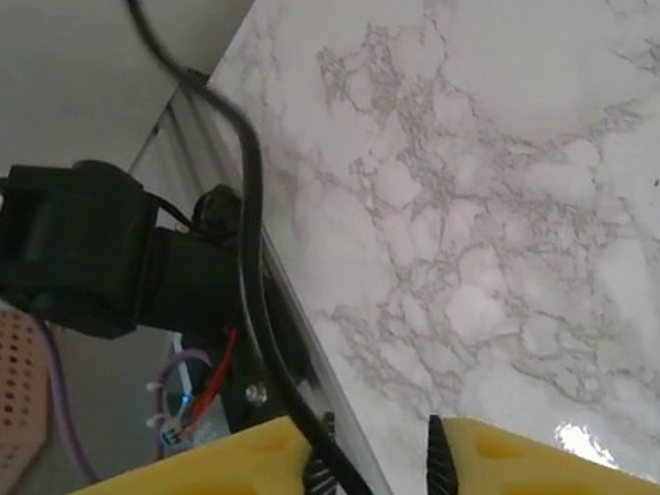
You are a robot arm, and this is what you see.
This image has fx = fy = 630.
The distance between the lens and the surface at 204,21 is 24.6 inches.
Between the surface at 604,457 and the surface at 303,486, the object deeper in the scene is the surface at 604,457.
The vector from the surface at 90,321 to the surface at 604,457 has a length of 10.2 inches.
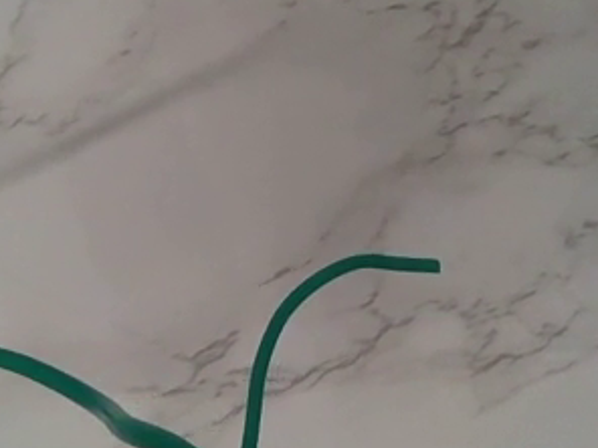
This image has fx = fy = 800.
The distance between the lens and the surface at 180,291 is 7.9 inches.
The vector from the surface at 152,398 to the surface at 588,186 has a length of 4.5 inches.
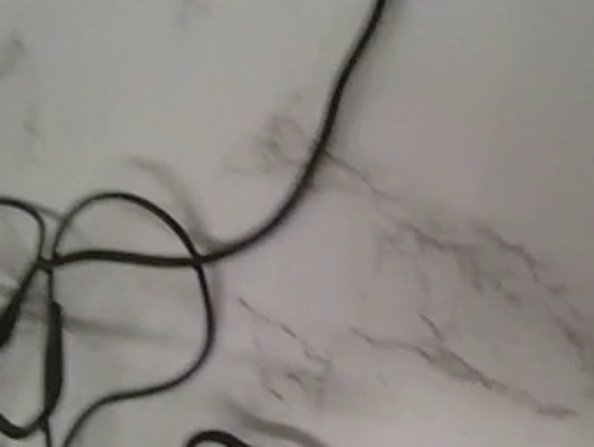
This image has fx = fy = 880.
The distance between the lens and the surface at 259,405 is 7.3 inches.
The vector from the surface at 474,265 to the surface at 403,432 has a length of 1.4 inches.
